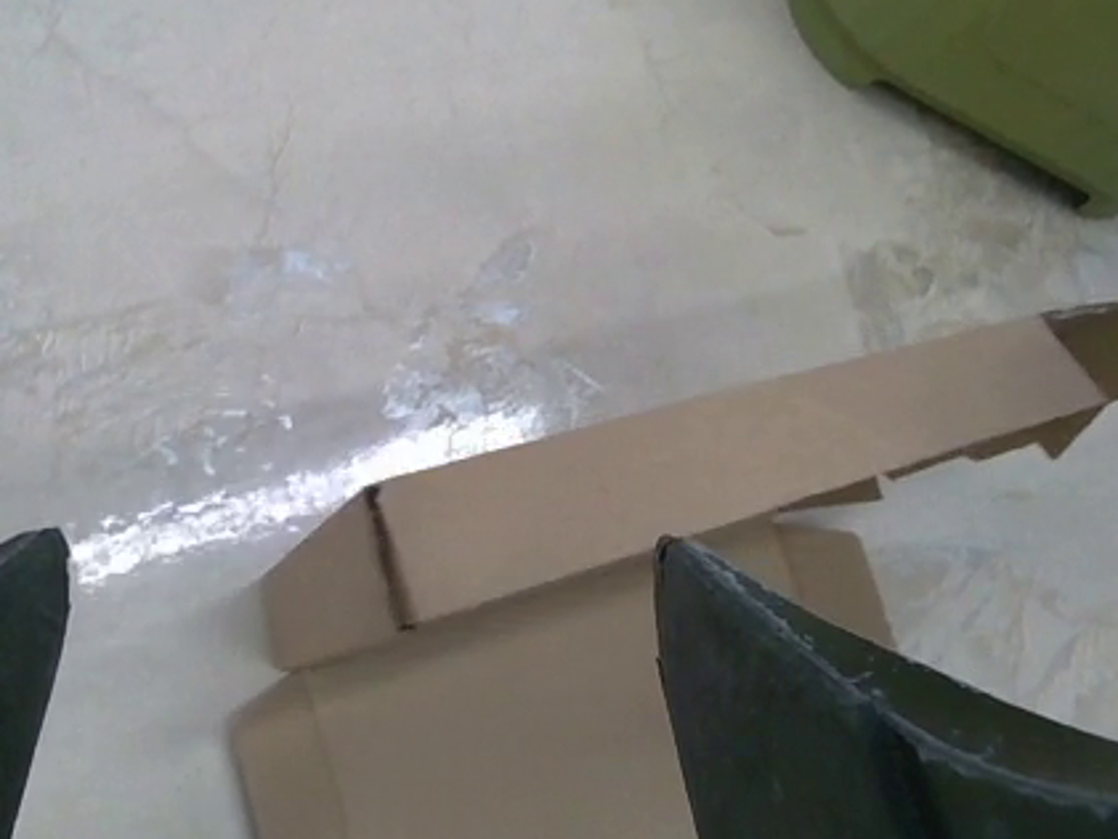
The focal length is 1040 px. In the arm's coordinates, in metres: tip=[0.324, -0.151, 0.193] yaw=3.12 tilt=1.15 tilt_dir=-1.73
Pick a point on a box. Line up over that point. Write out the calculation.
Box: pixel (463, 784)
Going straight down, the gripper lands at: (203, 629)
Gap right in the image ≈ 0.085 m
Gap up in the image ≈ -0.048 m
Image right, in the arm's axes = (cos(yaw), sin(yaw)) = (cos(3.12), sin(3.12)) = (-1.000, 0.022)
Image up, in the arm's axes = (-sin(yaw), cos(yaw)) = (-0.022, -1.000)
Move = gap right * image right + gap up * image up = 0.085 * (-1.000, 0.022) + (-0.048) * (-0.022, -1.000) = (-0.084, 0.050) m
New position = tip + move = (0.324, -0.151) + (-0.084, 0.050) = (0.240, -0.101) m
Length of the move = sqrt((-0.084)^2 + 0.050^2) = 0.098 m
Lined up before the move (within 0.02 m)? 0.098 >= 0.02, so no
